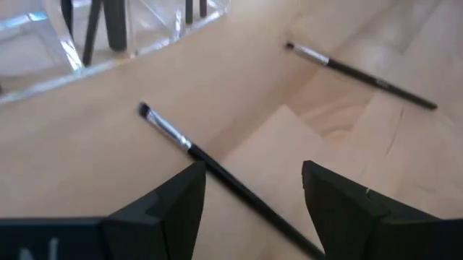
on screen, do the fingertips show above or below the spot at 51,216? Above.
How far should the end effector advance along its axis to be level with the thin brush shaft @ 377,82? 10.5cm.
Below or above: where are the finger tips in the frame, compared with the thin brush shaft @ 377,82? Below.
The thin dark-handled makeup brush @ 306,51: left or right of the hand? Right.
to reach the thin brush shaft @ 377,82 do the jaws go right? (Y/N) Y.
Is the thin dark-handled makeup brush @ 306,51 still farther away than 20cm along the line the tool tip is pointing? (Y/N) N.
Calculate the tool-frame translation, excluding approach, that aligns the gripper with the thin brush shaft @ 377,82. 11.2cm right and 2.7cm up.
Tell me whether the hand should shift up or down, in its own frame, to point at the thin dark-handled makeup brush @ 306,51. Up.
